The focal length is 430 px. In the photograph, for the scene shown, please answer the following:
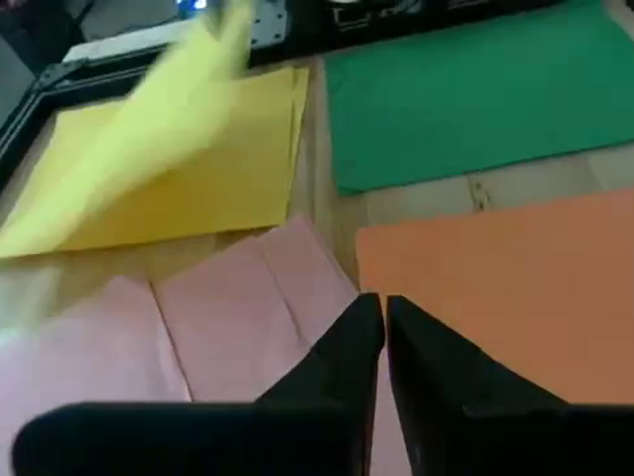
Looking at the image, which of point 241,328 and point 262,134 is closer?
point 241,328

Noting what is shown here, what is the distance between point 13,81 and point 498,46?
3034 millimetres

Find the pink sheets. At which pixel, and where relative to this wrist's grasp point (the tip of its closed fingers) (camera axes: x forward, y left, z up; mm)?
[243,345], offset (195, 67, -56)

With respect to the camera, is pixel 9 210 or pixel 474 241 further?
pixel 9 210

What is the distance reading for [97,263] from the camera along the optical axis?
38.8 cm

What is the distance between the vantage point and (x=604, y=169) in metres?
0.322

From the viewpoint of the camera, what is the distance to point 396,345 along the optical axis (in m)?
0.088

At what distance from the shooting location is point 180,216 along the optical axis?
0.401 metres

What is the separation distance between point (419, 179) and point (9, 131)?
0.504 meters

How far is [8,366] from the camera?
34.0cm

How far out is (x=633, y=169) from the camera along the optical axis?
316mm

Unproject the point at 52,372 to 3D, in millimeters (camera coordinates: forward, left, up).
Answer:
(328, 199, -101)

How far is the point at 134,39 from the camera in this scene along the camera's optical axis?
65.8 centimetres

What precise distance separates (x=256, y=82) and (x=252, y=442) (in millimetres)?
523

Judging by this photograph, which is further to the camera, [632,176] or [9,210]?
[9,210]

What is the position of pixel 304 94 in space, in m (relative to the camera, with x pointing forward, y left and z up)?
(0.478, 0.013, 0.159)

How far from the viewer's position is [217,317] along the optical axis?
323mm

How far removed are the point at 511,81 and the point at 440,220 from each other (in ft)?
0.621
